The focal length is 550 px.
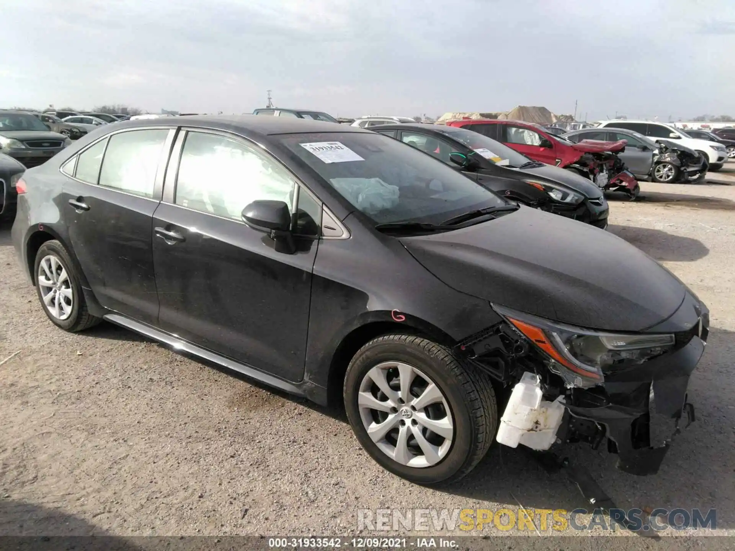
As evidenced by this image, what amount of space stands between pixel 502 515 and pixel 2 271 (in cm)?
572

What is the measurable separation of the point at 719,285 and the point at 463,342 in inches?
183

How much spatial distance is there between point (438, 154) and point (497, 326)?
5.48 meters

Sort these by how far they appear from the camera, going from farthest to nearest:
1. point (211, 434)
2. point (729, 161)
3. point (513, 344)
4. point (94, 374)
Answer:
point (729, 161), point (94, 374), point (211, 434), point (513, 344)

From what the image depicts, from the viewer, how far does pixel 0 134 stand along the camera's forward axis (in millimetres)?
12289

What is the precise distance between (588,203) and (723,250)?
2.18 meters

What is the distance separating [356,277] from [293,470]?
3.39ft

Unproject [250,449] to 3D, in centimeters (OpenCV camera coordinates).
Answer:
(-62, 92, 289)

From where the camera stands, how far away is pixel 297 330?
2.84m

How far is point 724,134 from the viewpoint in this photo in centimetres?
2989

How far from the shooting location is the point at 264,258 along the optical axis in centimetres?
288

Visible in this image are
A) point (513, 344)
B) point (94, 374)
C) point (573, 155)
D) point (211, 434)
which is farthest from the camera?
point (573, 155)

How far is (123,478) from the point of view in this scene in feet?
8.75

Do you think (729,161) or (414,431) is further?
(729,161)

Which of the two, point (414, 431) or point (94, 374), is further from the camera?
point (94, 374)

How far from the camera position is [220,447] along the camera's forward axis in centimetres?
291

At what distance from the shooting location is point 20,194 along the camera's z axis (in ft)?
14.4

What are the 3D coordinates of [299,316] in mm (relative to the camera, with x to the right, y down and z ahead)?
(-353, 211, 2820)

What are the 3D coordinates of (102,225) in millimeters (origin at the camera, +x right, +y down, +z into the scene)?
(-1769, -335, 3637)

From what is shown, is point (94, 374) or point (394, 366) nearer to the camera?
point (394, 366)

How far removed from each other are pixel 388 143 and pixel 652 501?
266 centimetres

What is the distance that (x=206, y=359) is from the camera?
326 centimetres

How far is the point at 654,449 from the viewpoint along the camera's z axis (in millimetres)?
2301
